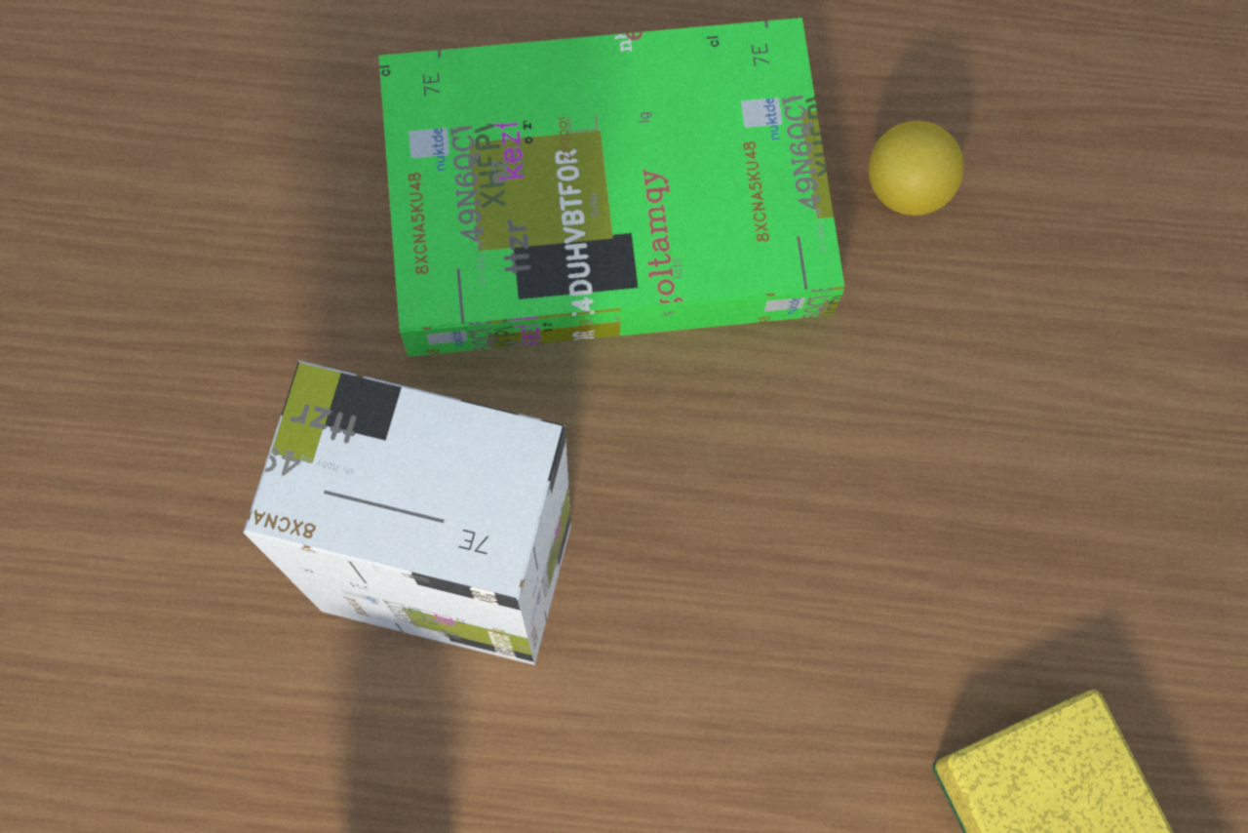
the ball real width: 1.6 inches
the book real-world length: 7.7 inches
true width of the book: 5.4 inches
